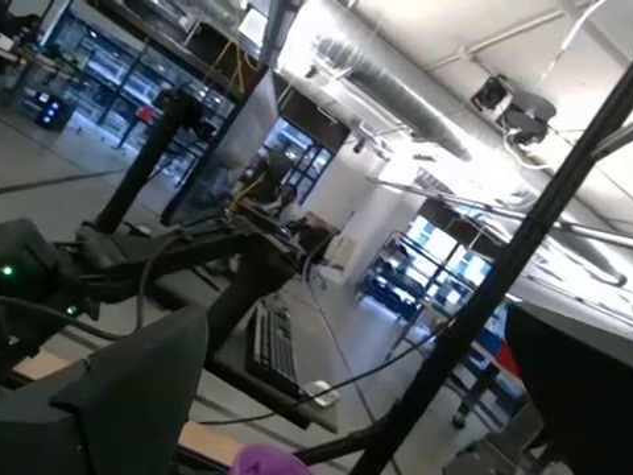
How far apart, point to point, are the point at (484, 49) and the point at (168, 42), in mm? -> 3460 mm
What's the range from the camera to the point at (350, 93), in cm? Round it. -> 499 cm
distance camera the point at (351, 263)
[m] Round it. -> 5.35 m
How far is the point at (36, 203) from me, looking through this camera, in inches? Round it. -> 133 in
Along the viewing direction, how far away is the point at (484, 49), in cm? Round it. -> 349 cm
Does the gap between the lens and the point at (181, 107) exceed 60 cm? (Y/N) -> Y
